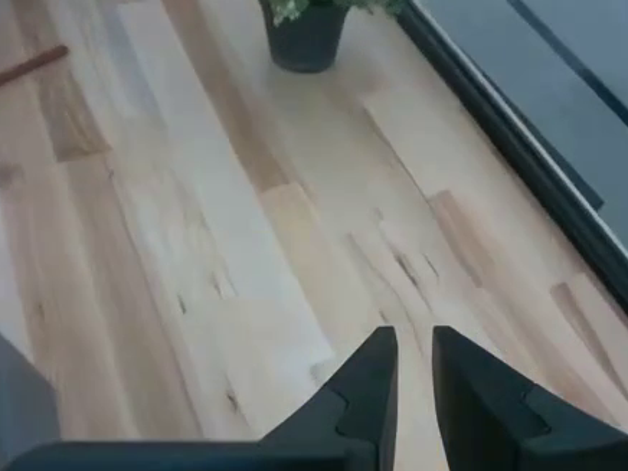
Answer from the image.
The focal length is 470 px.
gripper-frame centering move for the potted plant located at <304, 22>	Left 7 centimeters; up 11 centimeters.
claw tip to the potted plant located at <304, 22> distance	38 centimeters.
